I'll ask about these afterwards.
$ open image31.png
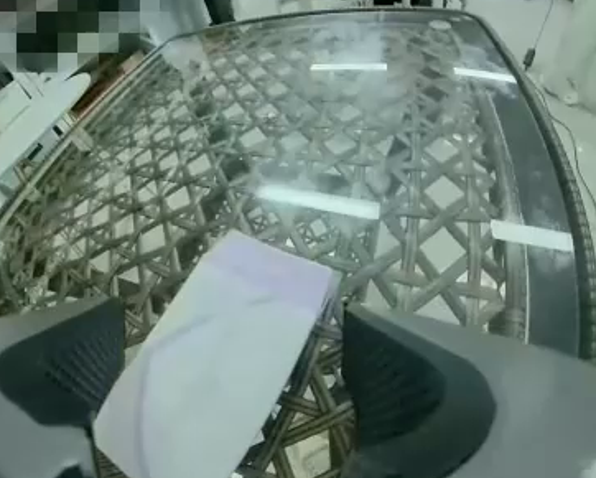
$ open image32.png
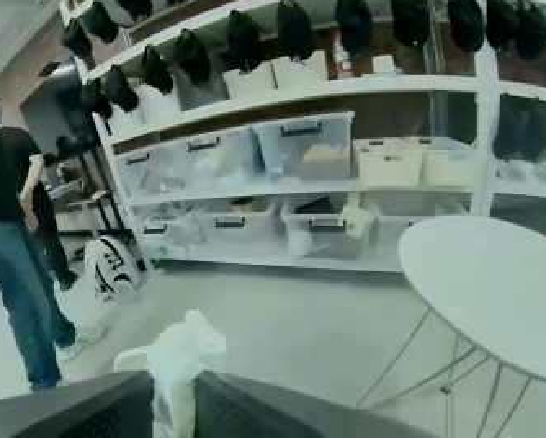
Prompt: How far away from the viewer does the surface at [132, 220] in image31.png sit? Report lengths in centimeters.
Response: 19.2

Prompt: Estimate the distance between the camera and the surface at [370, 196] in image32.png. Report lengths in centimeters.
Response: 130.9

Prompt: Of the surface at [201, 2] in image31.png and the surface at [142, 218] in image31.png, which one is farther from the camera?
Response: surface at [201, 2] in image31.png

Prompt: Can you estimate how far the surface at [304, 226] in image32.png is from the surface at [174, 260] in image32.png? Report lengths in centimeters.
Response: 110.3

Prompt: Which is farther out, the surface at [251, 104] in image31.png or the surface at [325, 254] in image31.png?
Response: surface at [251, 104] in image31.png

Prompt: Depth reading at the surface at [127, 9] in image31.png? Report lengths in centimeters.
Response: 94.4

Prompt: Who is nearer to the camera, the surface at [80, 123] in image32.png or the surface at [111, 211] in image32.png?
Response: surface at [80, 123] in image32.png

